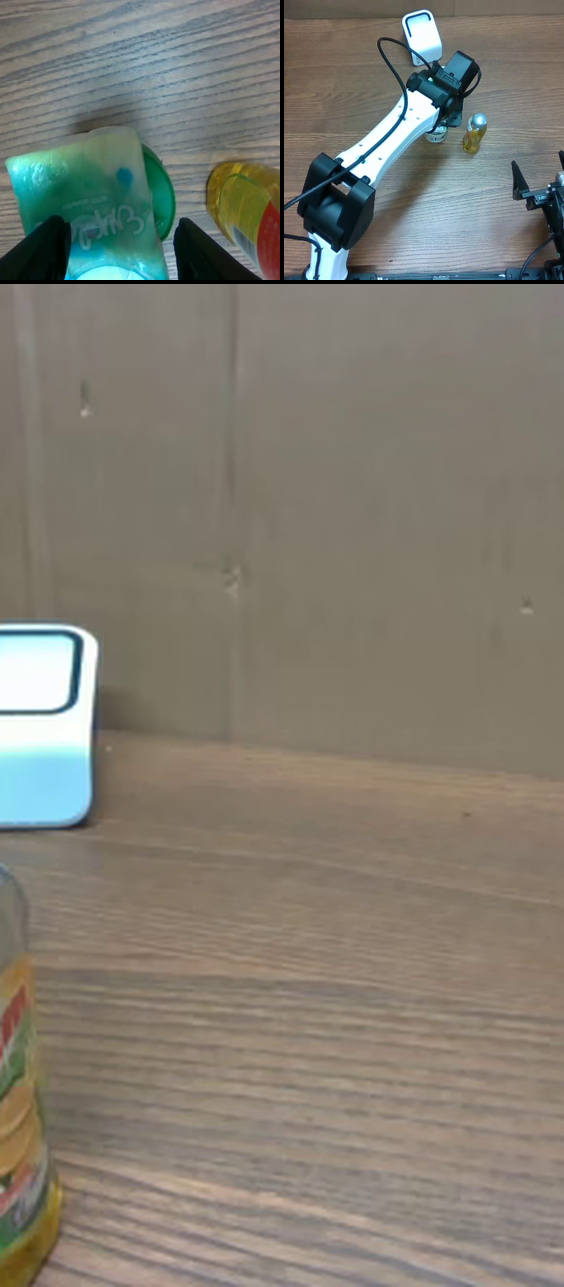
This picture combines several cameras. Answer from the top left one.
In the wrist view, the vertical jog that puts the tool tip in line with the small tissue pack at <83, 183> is 1.8 centimetres up.
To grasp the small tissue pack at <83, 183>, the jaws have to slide left.
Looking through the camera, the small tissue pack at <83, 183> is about 9.2 centimetres away.
